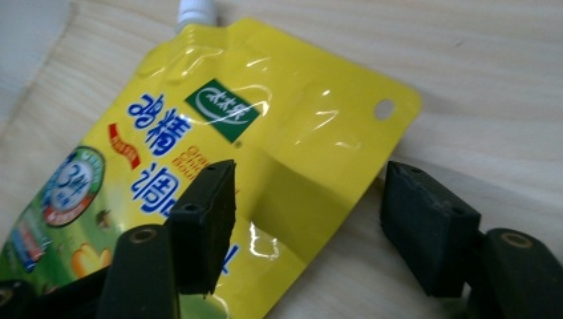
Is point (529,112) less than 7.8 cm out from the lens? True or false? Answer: False.
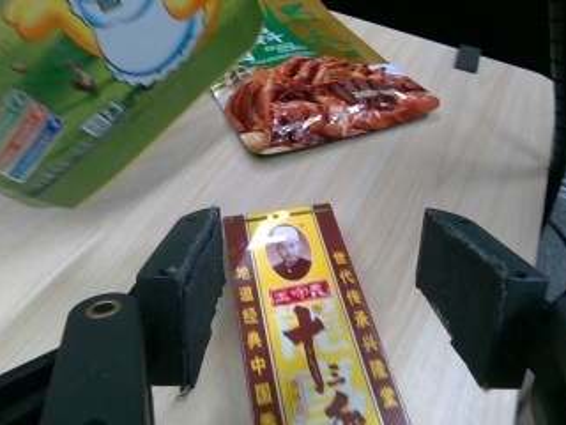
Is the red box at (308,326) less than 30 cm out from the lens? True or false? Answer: True.
